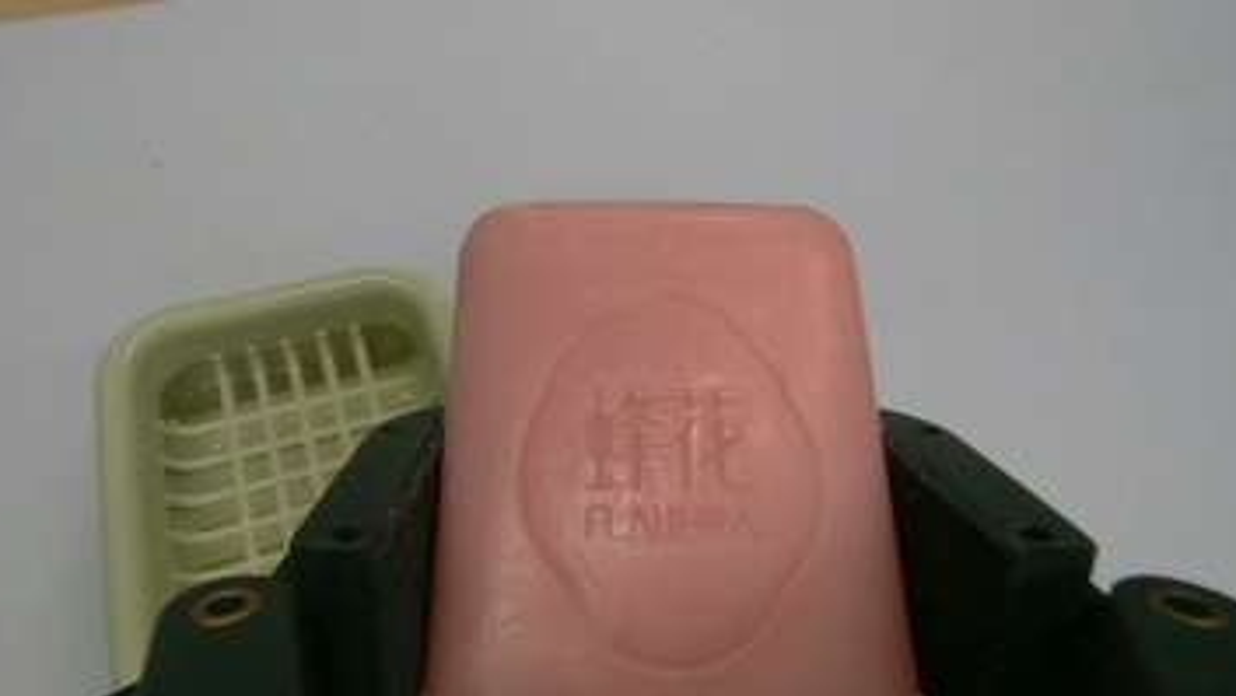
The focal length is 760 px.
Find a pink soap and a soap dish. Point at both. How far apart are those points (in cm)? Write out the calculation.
Pink soap: at (674, 526), depth ≈ 7.7 cm
Soap dish: at (264, 438), depth ≈ 18.8 cm
Difference across the image ≈ 8.6 cm
Depth difference = 18.8 − 7.7 = 11.1 cm
Straight-line distance = √(difference across the image² + depth difference²) = √(8.6² + 11.1²) = 14.0 cm
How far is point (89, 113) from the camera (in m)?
0.259
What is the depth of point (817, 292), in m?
0.087
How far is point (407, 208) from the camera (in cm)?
25.0
